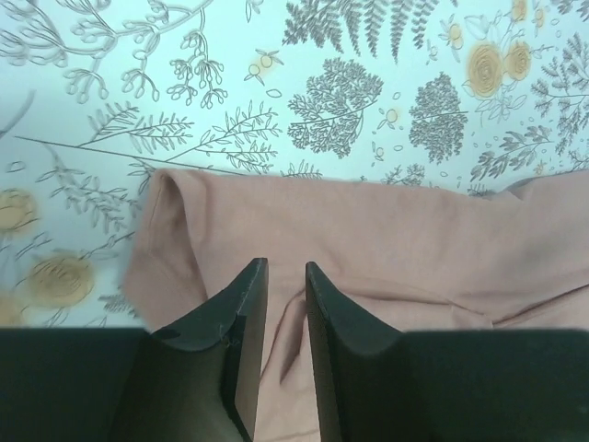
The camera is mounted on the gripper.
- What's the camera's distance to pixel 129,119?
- 17.6 cm
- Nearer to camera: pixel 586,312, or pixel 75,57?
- pixel 75,57
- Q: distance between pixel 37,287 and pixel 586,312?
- 52.4 cm
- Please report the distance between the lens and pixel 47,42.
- 15.7 cm
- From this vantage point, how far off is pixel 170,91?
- 18.2 cm
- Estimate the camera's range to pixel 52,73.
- 15.9 cm
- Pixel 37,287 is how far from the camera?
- 17.2 cm
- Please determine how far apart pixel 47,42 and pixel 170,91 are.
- 5.4 cm
